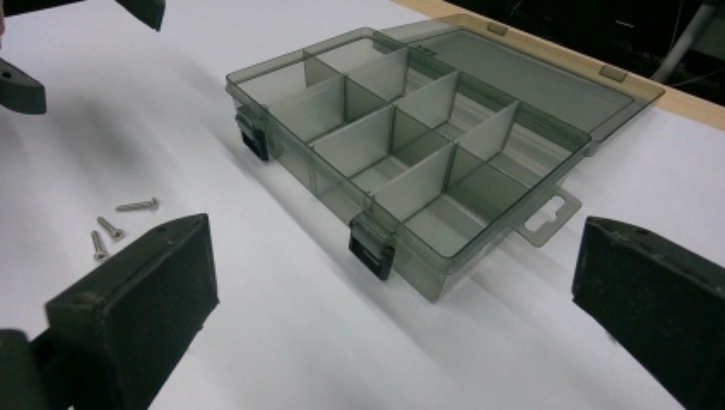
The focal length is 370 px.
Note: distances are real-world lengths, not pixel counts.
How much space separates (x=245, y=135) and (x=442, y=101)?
0.139 metres

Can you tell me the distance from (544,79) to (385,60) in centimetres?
15.4

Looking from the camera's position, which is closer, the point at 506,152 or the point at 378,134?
the point at 378,134

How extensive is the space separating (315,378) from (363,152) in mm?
133

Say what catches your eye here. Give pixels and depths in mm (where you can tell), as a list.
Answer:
- box [411,154]
- screws [111,226]: 212 mm

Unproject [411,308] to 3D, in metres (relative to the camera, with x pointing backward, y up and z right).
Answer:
(-0.183, -0.051, 0.025)

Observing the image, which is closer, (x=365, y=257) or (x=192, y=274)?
(x=192, y=274)

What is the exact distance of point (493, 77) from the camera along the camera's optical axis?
32.8 cm

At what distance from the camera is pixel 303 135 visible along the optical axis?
0.847 feet

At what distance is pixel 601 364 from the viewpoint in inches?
6.54

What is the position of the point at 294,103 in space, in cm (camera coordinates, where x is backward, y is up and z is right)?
(-23.7, 6.5, -4.2)

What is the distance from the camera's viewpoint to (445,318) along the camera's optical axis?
7.07 inches

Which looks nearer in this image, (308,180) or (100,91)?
(308,180)

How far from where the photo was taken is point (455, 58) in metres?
0.347

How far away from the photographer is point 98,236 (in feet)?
0.682

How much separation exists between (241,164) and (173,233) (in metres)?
0.183

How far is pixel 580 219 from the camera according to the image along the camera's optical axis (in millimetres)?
222

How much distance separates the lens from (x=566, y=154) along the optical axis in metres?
0.223
